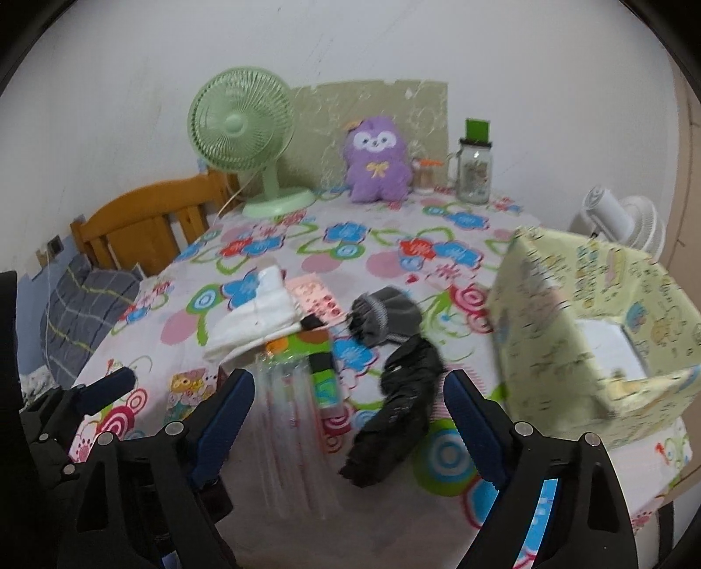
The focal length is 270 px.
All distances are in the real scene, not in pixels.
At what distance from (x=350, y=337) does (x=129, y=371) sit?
191 millimetres

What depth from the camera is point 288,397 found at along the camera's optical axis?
154mm

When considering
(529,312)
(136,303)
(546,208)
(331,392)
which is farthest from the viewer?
(546,208)

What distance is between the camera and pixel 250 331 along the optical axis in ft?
0.670

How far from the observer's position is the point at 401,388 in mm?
148

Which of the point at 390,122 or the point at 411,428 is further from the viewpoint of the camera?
the point at 390,122

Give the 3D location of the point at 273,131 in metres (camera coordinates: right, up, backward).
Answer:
(-0.133, 0.300, -0.399)

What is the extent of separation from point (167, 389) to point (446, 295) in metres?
0.298

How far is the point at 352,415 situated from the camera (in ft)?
0.590

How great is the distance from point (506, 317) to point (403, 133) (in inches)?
21.98

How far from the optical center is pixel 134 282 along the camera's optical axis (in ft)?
2.411

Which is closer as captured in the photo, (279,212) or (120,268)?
(279,212)

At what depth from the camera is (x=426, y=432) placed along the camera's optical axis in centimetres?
15.1

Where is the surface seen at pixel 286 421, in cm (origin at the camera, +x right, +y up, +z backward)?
(-3.6, -7.1, -14.4)

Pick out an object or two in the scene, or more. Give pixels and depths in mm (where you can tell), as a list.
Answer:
- grey sock (386, 315): 210 mm
- folded white cloth (259, 315): 214 mm
- clear plastic bottle (289, 429)
- purple plush (378, 160): 495 mm
- cartoon tissue pack (189, 390): 175 mm
- white fan (622, 223)

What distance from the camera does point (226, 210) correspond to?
2.181ft

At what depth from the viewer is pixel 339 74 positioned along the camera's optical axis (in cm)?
47.2

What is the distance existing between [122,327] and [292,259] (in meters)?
0.273
